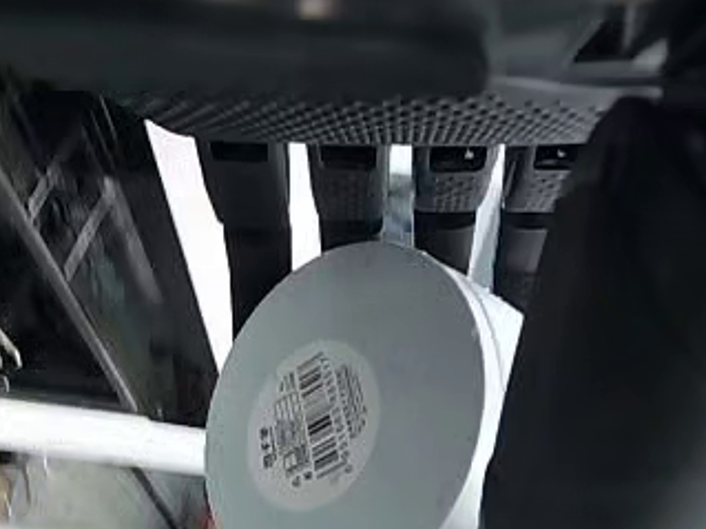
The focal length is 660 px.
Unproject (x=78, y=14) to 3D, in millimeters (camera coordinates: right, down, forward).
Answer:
(-20, -18, 53)

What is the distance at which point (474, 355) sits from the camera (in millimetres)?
98

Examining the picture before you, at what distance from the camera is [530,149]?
0.405 ft

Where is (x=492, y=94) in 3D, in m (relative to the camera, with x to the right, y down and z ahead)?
(0.015, -0.018, 0.071)

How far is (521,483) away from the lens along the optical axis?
59 millimetres

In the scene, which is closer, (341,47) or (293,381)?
(341,47)

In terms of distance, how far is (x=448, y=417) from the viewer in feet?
0.321

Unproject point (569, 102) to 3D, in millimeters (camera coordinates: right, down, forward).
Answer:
(22, -16, 68)

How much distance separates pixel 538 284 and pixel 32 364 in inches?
27.61

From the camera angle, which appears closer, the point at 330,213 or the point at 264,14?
the point at 264,14

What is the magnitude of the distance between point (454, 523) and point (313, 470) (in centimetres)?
3.0

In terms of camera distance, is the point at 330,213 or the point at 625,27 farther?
the point at 330,213

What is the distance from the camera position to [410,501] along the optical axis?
0.096 meters

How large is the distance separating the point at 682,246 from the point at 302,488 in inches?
3.33

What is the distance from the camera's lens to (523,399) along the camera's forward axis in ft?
0.196

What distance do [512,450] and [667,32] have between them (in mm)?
38

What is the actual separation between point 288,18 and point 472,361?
0.061 meters

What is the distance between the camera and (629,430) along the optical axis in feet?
0.156

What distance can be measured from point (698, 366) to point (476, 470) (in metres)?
0.053

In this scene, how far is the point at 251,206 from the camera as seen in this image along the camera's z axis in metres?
0.132

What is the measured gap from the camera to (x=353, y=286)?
4.84 inches
